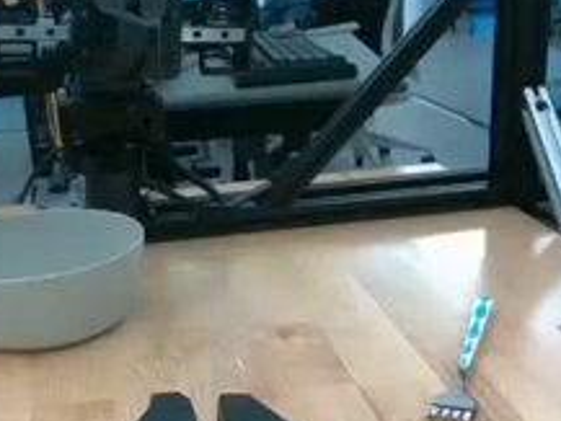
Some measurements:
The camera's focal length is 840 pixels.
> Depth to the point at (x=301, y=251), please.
about 0.71 m
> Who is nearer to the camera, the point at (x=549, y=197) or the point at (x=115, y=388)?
the point at (x=115, y=388)
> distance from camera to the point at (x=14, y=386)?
about 0.49 m
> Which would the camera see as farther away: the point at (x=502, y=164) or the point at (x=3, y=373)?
the point at (x=502, y=164)
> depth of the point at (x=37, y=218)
about 0.65 m
